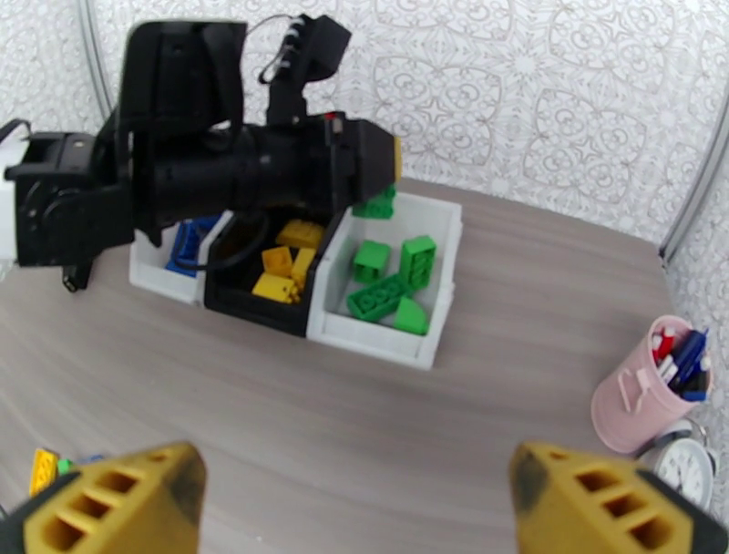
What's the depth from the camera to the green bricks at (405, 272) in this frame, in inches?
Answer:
about 15.7 inches
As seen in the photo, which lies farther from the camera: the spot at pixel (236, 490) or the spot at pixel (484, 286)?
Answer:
the spot at pixel (484, 286)
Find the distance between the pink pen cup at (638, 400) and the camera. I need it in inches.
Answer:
about 9.6 inches
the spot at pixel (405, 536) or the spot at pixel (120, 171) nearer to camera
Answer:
the spot at pixel (120, 171)
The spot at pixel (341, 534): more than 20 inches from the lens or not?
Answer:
no
